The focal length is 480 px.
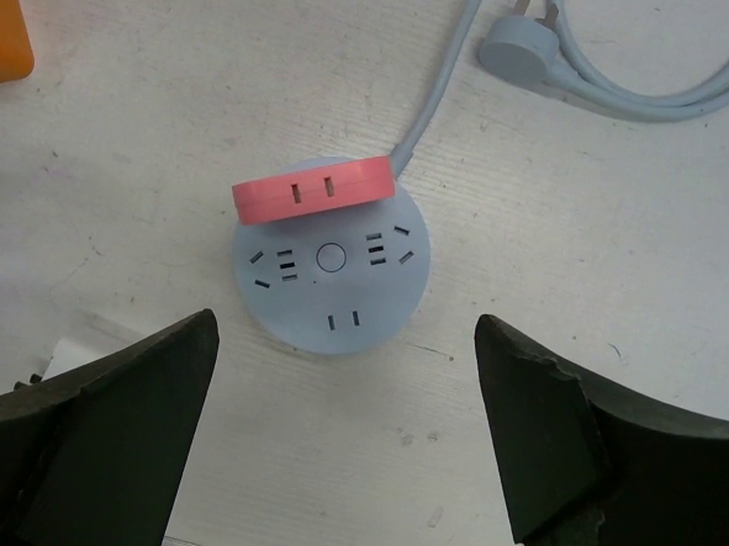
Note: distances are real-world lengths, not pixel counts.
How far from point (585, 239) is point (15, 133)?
0.322m

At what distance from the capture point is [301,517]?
0.951 feet

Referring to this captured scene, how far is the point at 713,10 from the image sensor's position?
0.858 feet

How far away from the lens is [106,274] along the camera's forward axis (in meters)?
0.271

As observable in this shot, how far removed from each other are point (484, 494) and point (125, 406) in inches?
9.96

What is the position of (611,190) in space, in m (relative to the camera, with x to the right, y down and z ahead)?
(0.140, -0.047, 0.272)

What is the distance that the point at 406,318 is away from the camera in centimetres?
24.8

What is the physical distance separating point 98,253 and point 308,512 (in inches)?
7.67

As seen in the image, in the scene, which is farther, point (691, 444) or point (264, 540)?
point (264, 540)

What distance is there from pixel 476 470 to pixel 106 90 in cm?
30.2

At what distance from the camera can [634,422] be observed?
70 mm

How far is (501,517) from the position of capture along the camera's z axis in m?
0.293

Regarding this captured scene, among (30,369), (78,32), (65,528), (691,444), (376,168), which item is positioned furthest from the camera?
(30,369)

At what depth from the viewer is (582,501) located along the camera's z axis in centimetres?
7.8

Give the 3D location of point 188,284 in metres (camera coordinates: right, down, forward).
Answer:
(-0.100, 0.006, 0.272)

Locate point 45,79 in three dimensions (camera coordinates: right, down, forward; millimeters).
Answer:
(-173, -105, 258)

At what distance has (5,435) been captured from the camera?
0.211 ft

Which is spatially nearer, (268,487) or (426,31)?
(426,31)

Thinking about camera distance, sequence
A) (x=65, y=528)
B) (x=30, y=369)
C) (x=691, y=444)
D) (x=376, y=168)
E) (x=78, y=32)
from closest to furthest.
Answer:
1. (x=691, y=444)
2. (x=65, y=528)
3. (x=376, y=168)
4. (x=78, y=32)
5. (x=30, y=369)

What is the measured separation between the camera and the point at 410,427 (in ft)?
0.934

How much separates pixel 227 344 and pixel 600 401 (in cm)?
22.8

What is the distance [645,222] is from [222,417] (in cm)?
26.9

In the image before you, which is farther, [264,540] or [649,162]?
[264,540]
